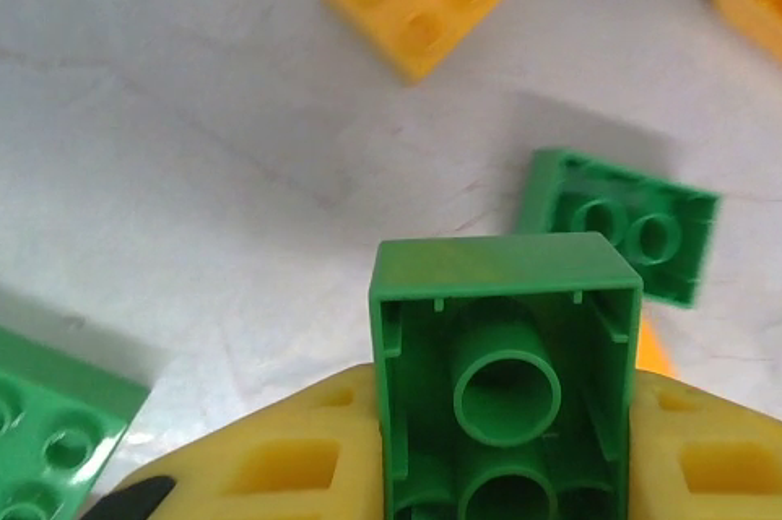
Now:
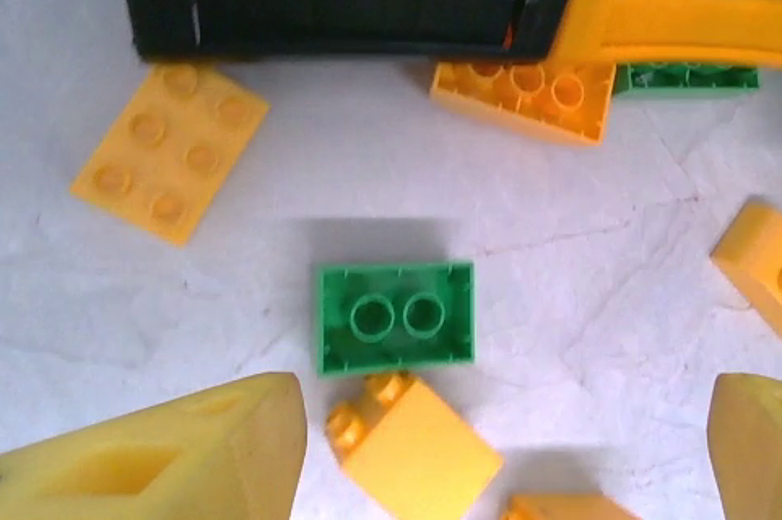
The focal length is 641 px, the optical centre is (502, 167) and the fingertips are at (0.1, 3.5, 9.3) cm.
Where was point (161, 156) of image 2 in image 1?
out of view
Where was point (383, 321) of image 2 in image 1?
[608, 232]
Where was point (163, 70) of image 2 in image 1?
out of view
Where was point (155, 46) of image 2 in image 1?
out of view
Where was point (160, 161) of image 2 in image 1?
out of view
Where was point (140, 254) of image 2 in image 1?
[361, 82]
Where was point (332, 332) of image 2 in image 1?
[553, 226]
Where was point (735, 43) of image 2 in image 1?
out of view
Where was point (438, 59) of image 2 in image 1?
out of view
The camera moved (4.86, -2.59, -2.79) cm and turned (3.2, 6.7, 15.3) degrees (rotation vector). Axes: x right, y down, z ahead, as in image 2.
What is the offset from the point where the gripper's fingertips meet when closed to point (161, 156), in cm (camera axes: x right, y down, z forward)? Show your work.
In image 1: out of view, so can't triangulate
Depth by eye ≈ 17.5 cm
Right of the camera = (x − centre x) × depth ÷ focal length = (161 − 502) × 17.5 ÷ 641 = -9.3 cm
Down from the camera = (y − centre y) × depth ÷ focal length = (156 − 167) × 17.5 ÷ 641 = -0.3 cm
Offset = (right, down, depth) − fingertips = (-9.3, -0.3, 17.5) − (0.1, 3.5, 9.3) = (-9.4, -3.8, 8.2) cm
Is that point where the fingertips would close? no
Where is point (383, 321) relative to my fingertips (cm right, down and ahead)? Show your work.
In image 1: (608, 232)
Lens distortion: small
Without the rotation = (608, 232) rotated by (-3.2, -6.7, -15.3) degrees = (551, 247)
Shift in x = 551 − 383 = 168 px
Pixels from centre = 551 − 502 = 49 px
Depth = (focal length × move right − pixels from centre × move ahead) ÷ shift = (641 × 4.86 − 49 × (-2.79)) ÷ 168 = (3115.26 − (-136.71)) ÷ 168 = 3251.97 ÷ 168 = 19.4 cm
Right of the camera = (x − centre x) × depth ÷ focal length = (383 − 502) × 19.4 ÷ 641 = -3.6 cm
Down from the camera = (y − centre y) × depth ÷ focal length = (321 − 167) × 19.4 ÷ 641 = 4.7 cm
Offset = (right, down, depth) − fingertips = (-3.6, 4.7, 19.4) − (0.1, 3.5, 9.3) = (-3.7, 1.2, 10.1) cm
Is that point where the fingertips would close? no
